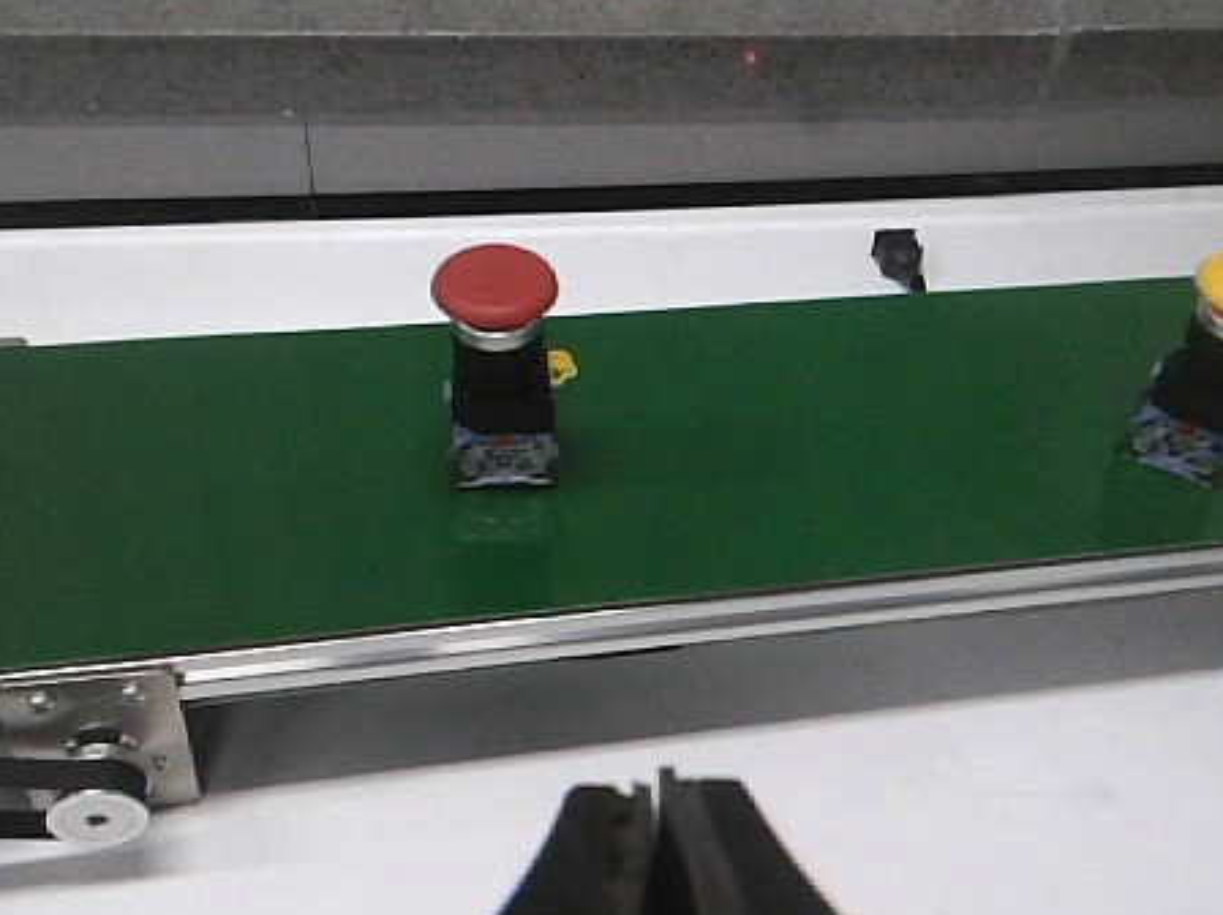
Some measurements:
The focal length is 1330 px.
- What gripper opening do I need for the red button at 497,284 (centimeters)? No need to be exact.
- 4 centimeters
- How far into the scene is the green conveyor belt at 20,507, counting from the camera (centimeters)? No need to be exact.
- 42 centimeters
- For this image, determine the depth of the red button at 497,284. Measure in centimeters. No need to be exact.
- 40 centimeters
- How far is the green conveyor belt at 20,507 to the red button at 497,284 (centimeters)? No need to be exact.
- 17 centimeters
